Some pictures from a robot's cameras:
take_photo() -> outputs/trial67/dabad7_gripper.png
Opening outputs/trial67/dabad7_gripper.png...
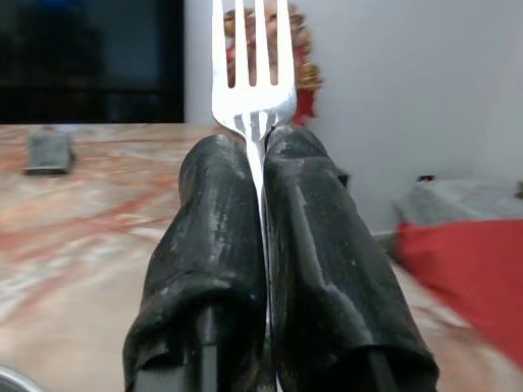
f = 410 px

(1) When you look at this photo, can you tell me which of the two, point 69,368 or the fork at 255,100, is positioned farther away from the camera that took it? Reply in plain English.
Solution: Ranking point 69,368 and the fork at 255,100 by depth, the farther comes out as point 69,368.
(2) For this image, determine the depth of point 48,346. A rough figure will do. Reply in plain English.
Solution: Point 48,346 appears at a camera distance of 261 mm.
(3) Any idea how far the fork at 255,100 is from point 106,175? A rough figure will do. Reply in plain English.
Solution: The Euclidean distance from the fork at 255,100 to point 106,175 measures 492 mm.
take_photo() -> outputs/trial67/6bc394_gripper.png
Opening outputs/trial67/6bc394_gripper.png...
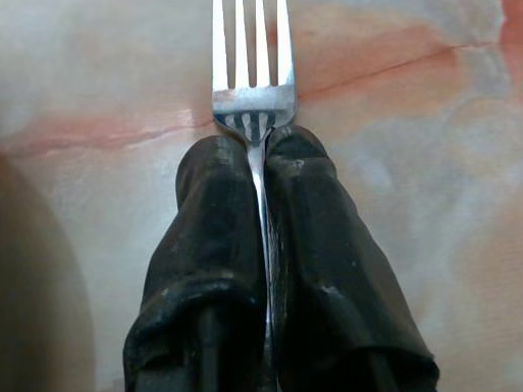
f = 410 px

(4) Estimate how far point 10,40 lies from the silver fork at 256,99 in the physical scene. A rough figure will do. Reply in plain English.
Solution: The Euclidean distance from the silver fork at 256,99 to point 10,40 measures 76 mm.
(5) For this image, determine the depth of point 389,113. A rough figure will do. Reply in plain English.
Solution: The camera sees point 389,113 at a depth of 119 mm.
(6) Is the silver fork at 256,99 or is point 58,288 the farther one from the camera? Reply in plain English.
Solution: Of the two, the silver fork at 256,99 and point 58,288, the farther is the silver fork at 256,99.
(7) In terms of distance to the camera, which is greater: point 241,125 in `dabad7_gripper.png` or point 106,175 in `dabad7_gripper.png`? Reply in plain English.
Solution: Seen from the camera, of point 241,125 in `dabad7_gripper.png` and point 106,175 in `dabad7_gripper.png` the further one is point 106,175 in `dabad7_gripper.png`.
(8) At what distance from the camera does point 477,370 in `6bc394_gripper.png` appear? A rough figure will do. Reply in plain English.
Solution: The estimated depth of point 477,370 in `6bc394_gripper.png` from the camera is 87 mm.
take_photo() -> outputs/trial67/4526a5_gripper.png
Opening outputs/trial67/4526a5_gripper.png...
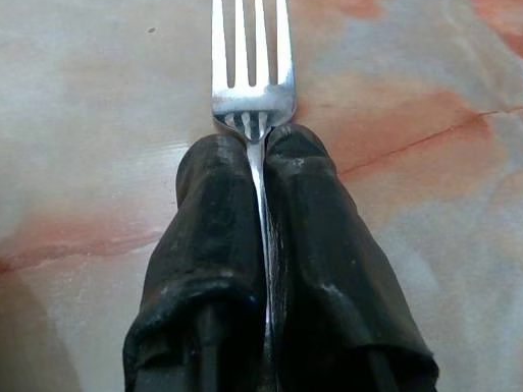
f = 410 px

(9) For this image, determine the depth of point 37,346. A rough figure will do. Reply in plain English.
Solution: The z-distance from the camera to point 37,346 is 82 mm.
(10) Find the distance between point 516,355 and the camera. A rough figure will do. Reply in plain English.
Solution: Measured from the camera, point 516,355 is 88 mm away.
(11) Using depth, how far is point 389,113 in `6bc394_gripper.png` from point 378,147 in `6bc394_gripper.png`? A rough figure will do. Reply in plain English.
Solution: The segment joining point 389,113 in `6bc394_gripper.png` and point 378,147 in `6bc394_gripper.png` has a length of 12 mm.
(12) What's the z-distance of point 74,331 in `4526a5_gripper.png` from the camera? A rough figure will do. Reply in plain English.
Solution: Point 74,331 in `4526a5_gripper.png` is at a depth of 84 mm.
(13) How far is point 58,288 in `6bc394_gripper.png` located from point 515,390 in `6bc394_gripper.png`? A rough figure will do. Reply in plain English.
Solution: Point 58,288 in `6bc394_gripper.png` and point 515,390 in `6bc394_gripper.png` sit about 100 mm from each other.
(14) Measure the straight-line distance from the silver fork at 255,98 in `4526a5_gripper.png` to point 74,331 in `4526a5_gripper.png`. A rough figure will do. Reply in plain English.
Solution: Going straight from the silver fork at 255,98 in `4526a5_gripper.png` to point 74,331 in `4526a5_gripper.png` covers 75 mm.
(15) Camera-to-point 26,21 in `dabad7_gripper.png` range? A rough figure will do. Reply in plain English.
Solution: The distance between the camera and point 26,21 in `dabad7_gripper.png` comes out to 935 mm.
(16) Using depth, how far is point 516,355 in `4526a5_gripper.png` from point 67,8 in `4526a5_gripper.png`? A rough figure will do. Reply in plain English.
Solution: Going straight from point 516,355 in `4526a5_gripper.png` to point 67,8 in `4526a5_gripper.png` covers 162 mm.
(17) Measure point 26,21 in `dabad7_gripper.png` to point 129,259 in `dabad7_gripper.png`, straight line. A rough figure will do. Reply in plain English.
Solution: The distance of point 26,21 in `dabad7_gripper.png` from point 129,259 in `dabad7_gripper.png` is about 859 mm.
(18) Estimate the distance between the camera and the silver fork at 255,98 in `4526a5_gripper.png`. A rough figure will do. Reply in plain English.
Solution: The distance between the camera and the silver fork at 255,98 in `4526a5_gripper.png` comes out to 115 mm.
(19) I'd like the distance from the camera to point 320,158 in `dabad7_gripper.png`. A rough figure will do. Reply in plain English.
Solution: The distance from the camera to point 320,158 in `dabad7_gripper.png` is 83 mm.
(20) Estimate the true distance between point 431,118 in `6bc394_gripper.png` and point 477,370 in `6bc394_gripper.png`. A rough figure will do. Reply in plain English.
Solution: Point 431,118 in `6bc394_gripper.png` and point 477,370 in `6bc394_gripper.png` sit about 68 mm from each other.
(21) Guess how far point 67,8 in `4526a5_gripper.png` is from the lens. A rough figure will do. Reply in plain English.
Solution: Point 67,8 in `4526a5_gripper.png` appears at a camera distance of 135 mm.
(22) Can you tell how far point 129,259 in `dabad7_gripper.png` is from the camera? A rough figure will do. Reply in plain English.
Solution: From the lens, point 129,259 in `dabad7_gripper.png` is about 365 mm away.
